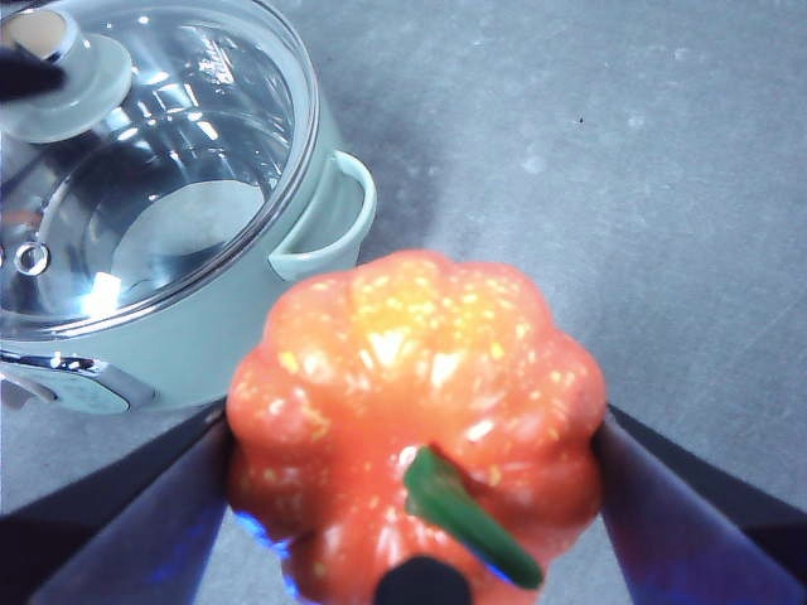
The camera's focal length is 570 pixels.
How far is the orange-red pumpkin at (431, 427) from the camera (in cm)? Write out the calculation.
Physical size: about 7.2 cm
Endpoints: (232, 427), (597, 427)
Size in the image = 597 - 232 = 365 px
Distance = focal length * physical size / size in the image = 570 * 7.2 / 365 = 11.2 cm
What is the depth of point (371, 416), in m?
0.104
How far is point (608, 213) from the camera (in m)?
0.413
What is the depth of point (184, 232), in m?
0.433
